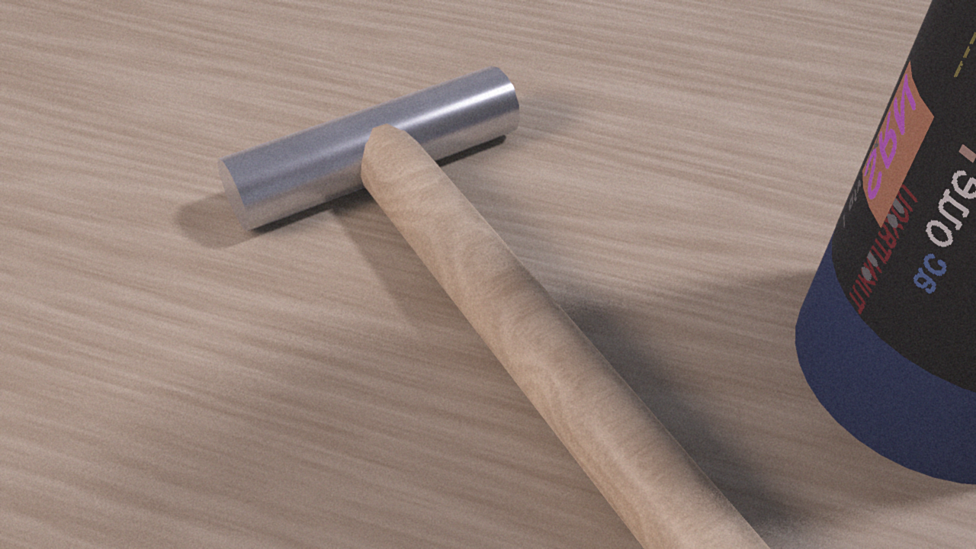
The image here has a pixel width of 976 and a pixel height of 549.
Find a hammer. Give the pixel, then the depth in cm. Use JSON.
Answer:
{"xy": [493, 291], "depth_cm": 27.8}

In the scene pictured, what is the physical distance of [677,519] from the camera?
22.9cm

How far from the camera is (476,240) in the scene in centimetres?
29.1

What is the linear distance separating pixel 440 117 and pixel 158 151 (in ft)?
0.365

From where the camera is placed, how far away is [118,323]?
297 mm

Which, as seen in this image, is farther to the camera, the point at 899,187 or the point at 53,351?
the point at 53,351

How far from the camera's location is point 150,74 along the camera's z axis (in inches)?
15.25

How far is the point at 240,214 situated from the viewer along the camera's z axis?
32.1 cm

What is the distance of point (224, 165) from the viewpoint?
312 millimetres

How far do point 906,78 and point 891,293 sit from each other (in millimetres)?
55

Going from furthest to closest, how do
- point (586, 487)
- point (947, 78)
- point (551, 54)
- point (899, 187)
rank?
point (551, 54), point (586, 487), point (899, 187), point (947, 78)

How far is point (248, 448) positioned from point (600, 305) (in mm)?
121

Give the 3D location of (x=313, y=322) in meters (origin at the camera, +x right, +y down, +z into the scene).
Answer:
(-0.057, 0.016, 0.299)

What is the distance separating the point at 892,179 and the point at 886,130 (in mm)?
14

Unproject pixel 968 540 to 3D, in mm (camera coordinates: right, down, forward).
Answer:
(132, 73, 253)

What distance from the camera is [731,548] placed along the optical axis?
223mm

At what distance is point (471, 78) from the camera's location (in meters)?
0.347

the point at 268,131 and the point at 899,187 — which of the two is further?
the point at 268,131
